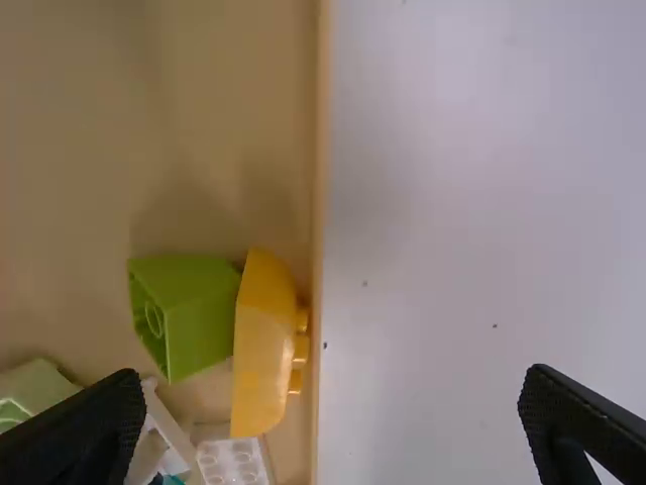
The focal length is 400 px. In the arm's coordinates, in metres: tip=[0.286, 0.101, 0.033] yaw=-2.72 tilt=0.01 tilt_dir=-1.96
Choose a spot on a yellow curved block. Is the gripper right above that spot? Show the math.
Yellow curved block: pixel (263, 349)
Spot straight below the gripper: (331, 265)
Error right in the image: about -0.022 m
Error up in the image: about -0.012 m
Image right, in the arm's axes = (cos(yaw), sin(yaw)) = (cos(-2.72), sin(-2.72)) = (-0.912, -0.409)
Image up, in the arm's axes = (-sin(yaw), cos(yaw)) = (0.409, -0.912)
Move = error right * image right + error up * image up = -0.022 * (-0.912, -0.409) + (-0.012) * (0.409, -0.912) = (0.015, 0.020) m
Target = tip + move = (0.286, 0.101) + (0.015, 0.020) = (0.301, 0.121) m
Length of the move = sqrt(0.015^2 + 0.020^2) = 0.025 m
Lined up (within 0.02 m)? 0.025 >= 0.02, so no
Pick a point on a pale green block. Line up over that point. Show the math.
Pale green block: pixel (35, 392)
Spot straight below the gripper: (331, 265)
Error right in the image: about -0.112 m
Error up in the image: about -0.041 m
Image right, in the arm's axes = (cos(yaw), sin(yaw)) = (cos(-2.72), sin(-2.72)) = (-0.912, -0.409)
Image up, in the arm's axes = (-sin(yaw), cos(yaw)) = (0.409, -0.912)
Move = error right * image right + error up * image up = -0.112 * (-0.912, -0.409) + (-0.041) * (0.409, -0.912) = (0.085, 0.083) m
Target = tip + move = (0.286, 0.101) + (0.085, 0.083) = (0.371, 0.184) m
Length of the move = sqrt(0.085^2 + 0.083^2) = 0.119 m
Lined up before the move (within 0.02 m)? 0.119 >= 0.02, so no
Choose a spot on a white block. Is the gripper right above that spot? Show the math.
White block: pixel (230, 464)
Spot straight below the gripper: (331, 265)
Error right in the image: about -0.050 m
Error up in the image: about -0.107 m
Image right, in the arm's axes = (cos(yaw), sin(yaw)) = (cos(-2.72), sin(-2.72)) = (-0.912, -0.409)
Image up, in the arm's axes = (-sin(yaw), cos(yaw)) = (0.409, -0.912)
Move = error right * image right + error up * image up = -0.050 * (-0.912, -0.409) + (-0.107) * (0.409, -0.912) = (0.002, 0.118) m
Target = tip + move = (0.286, 0.101) + (0.002, 0.118) = (0.288, 0.219) m
Length of the move = sqrt(0.002^2 + 0.118^2) = 0.118 m
Lined up (within 0.02 m)? 0.118 >= 0.02, so no
